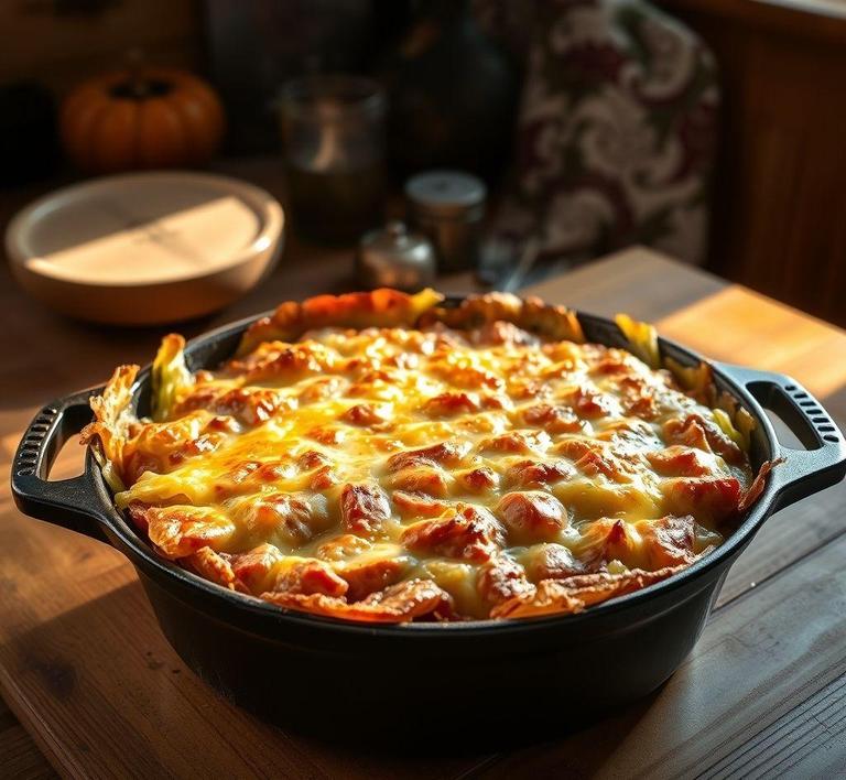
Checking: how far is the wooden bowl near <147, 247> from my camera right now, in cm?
~101 cm
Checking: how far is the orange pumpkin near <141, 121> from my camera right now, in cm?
~117 cm
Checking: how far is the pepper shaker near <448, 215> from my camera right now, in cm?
~109 cm
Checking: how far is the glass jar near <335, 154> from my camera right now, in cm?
~113 cm
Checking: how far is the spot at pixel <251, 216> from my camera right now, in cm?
~105 cm
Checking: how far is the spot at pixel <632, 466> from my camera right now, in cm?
~74 cm
